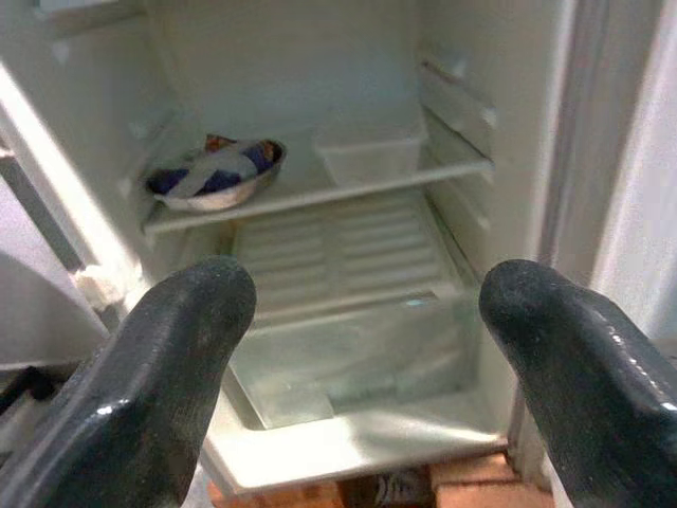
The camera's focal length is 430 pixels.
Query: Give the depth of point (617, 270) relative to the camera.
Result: 31.0 centimetres from the camera.
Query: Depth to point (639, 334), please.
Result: 6.7 centimetres.
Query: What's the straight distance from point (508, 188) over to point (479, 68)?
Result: About 13.0 centimetres apart.
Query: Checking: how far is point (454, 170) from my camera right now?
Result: Estimated at 46.3 centimetres.
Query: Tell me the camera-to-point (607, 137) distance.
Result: Depth: 32.0 centimetres.
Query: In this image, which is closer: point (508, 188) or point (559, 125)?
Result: Point (559, 125).
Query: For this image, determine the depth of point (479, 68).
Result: It's 44.6 centimetres away.
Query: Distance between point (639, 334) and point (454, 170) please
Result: I get 41.5 centimetres.
